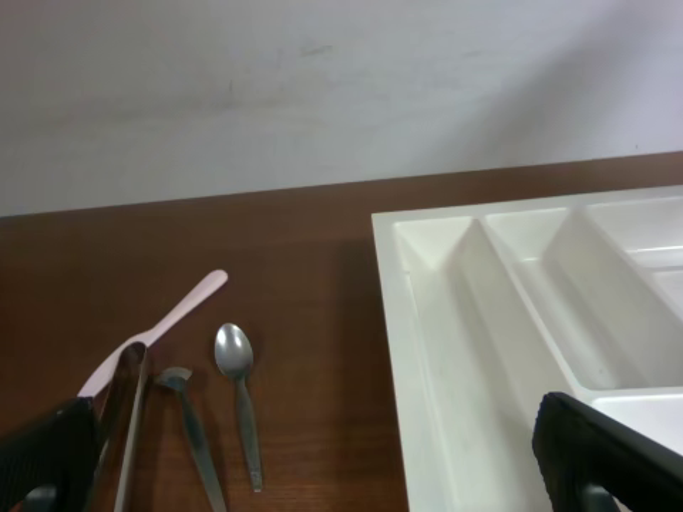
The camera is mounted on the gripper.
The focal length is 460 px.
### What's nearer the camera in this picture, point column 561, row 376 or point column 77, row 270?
Point column 561, row 376

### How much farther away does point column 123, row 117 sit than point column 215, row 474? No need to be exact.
30 centimeters

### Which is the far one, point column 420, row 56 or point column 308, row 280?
Point column 420, row 56

